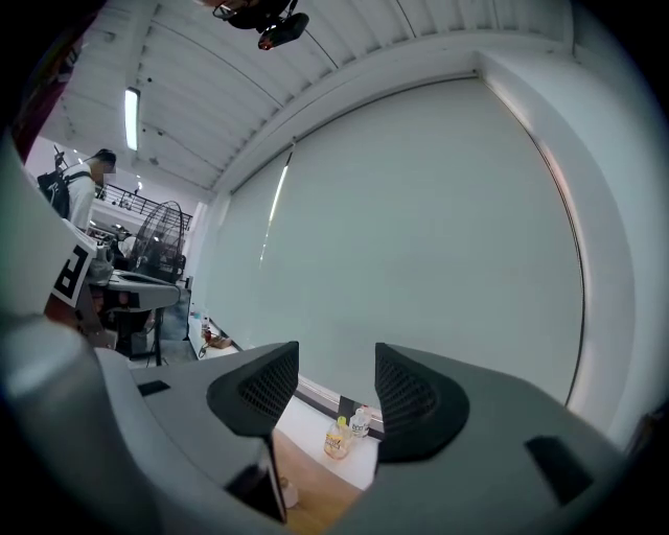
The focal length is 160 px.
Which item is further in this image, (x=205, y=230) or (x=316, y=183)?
(x=205, y=230)

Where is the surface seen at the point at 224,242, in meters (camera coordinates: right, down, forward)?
(-1.621, -0.327, 1.989)

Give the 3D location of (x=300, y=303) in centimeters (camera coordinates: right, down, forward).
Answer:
(-19.8, 21.0, 84.4)

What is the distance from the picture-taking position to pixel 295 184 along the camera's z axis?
1.186m

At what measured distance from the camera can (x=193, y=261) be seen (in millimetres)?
2343

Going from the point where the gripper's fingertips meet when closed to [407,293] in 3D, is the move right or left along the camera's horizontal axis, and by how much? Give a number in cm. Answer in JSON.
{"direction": "right", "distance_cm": 27.1}

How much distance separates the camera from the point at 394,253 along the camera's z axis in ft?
2.027

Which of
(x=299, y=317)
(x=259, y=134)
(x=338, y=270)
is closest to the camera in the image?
(x=338, y=270)

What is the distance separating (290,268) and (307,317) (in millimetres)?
337

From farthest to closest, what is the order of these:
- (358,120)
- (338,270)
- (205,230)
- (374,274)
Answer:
(205,230) > (358,120) > (338,270) > (374,274)

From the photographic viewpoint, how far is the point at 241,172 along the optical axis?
2.070 meters

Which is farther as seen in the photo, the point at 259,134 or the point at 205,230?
the point at 205,230

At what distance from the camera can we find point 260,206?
4.842ft

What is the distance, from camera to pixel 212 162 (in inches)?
83.22

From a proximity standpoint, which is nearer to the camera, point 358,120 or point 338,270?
point 338,270

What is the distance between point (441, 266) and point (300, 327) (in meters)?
0.721

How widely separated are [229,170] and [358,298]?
2.885 metres

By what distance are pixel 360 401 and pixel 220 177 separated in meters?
3.751

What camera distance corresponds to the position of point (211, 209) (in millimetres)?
2402

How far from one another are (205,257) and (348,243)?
2655mm

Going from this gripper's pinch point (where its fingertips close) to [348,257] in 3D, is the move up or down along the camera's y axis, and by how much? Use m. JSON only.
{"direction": "up", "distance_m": 0.090}

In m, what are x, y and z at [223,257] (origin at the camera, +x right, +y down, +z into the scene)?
(-1.524, -0.107, 1.857)

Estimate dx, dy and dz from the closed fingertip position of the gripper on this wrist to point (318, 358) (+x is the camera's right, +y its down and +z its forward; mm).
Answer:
(-80, 396, 584)

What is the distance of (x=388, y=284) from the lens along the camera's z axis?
23.76 inches

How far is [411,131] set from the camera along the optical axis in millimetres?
689

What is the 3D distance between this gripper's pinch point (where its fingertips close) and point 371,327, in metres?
0.547

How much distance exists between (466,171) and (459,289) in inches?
19.84
